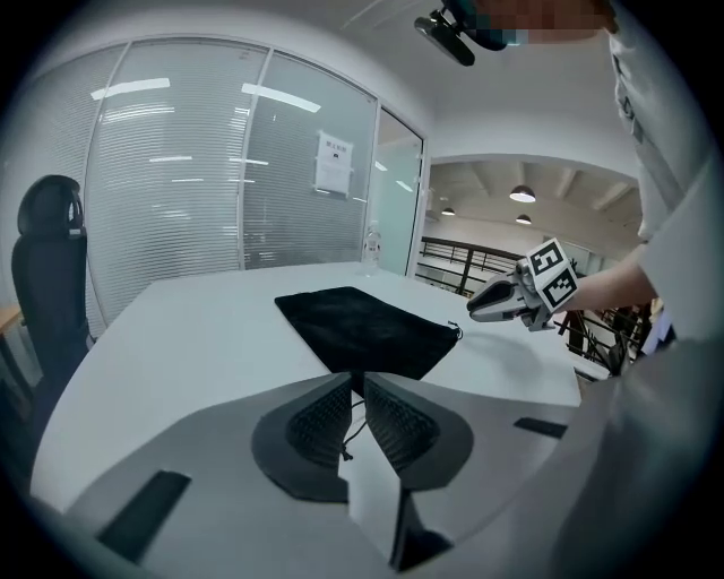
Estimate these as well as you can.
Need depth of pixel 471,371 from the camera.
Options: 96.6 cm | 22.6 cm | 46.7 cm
22.6 cm
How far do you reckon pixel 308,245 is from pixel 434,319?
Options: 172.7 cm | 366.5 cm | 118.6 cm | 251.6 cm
118.6 cm
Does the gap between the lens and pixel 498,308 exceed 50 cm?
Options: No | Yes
No
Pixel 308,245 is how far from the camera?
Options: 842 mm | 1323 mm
1323 mm
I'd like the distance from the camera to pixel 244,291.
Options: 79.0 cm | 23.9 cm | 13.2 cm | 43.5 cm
43.5 cm
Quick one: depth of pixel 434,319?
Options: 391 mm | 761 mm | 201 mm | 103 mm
391 mm
